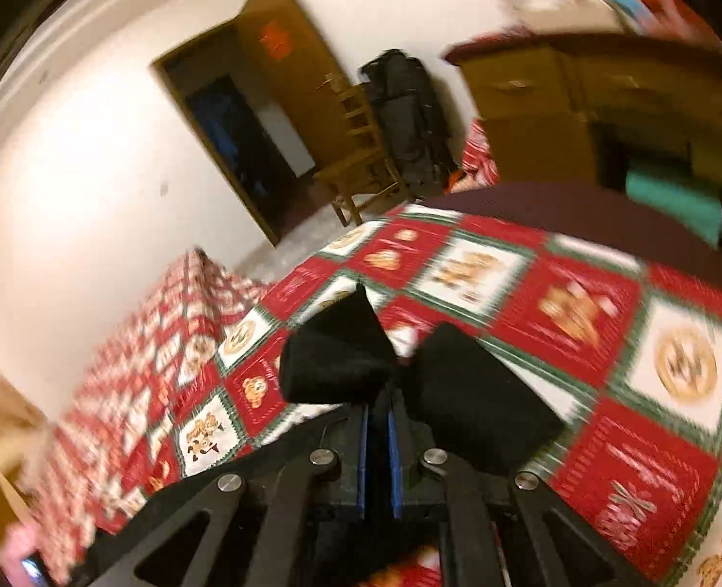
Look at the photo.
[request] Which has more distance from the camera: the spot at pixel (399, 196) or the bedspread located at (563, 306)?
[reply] The spot at pixel (399, 196).
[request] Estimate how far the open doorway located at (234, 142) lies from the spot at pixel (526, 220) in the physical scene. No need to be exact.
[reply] 157 in.
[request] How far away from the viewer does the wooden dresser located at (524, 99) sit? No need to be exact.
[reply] 20 in.
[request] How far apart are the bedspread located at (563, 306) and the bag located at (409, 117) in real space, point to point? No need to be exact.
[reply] 58 in.
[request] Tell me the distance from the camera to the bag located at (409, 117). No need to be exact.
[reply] 52 in.
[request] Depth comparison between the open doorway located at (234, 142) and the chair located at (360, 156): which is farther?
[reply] The open doorway.
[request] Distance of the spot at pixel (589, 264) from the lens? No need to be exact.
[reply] 8 in.
